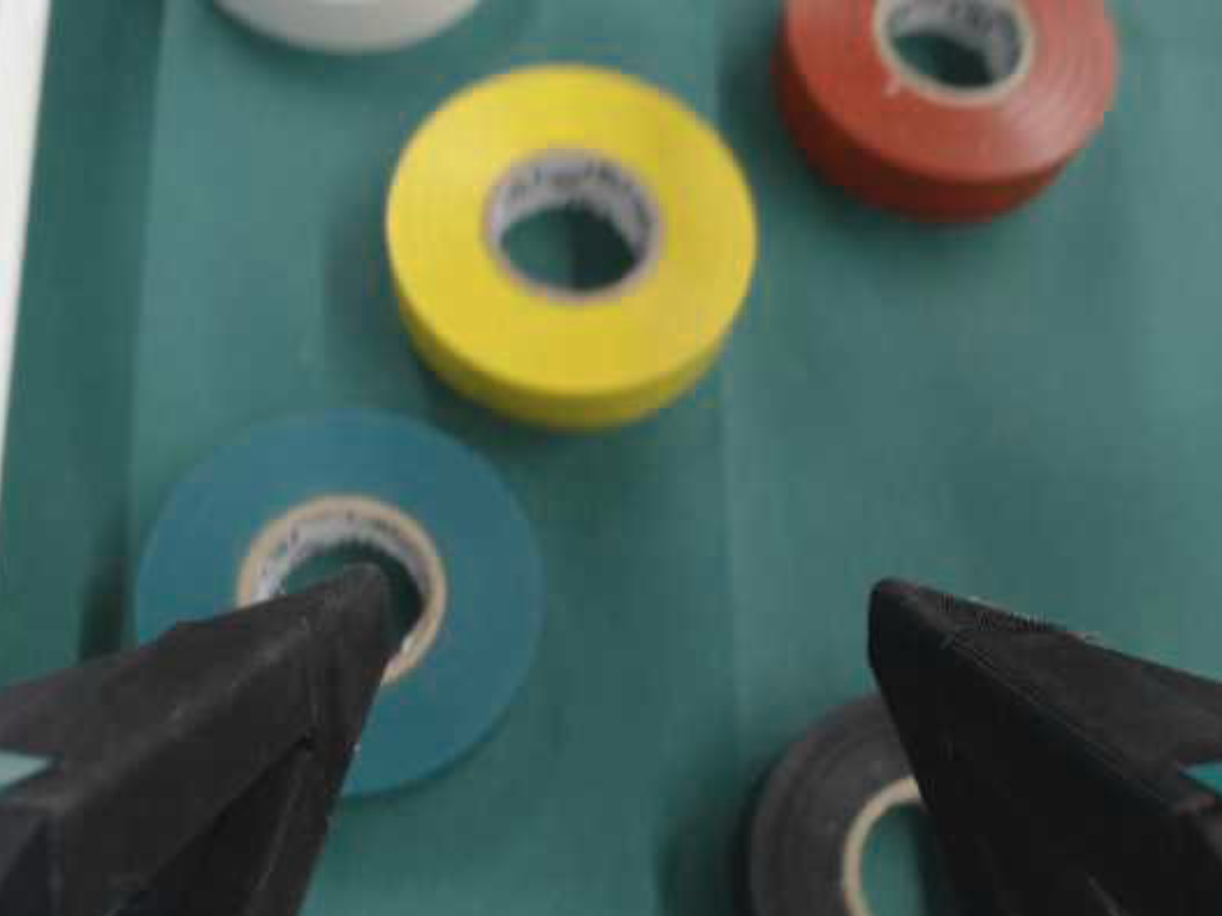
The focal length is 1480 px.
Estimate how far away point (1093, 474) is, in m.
0.311
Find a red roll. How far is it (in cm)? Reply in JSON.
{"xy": [928, 149], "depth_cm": 31.0}
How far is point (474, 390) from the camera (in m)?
0.296
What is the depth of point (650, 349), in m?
0.289
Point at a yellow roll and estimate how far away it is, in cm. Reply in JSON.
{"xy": [553, 137], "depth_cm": 30.2}
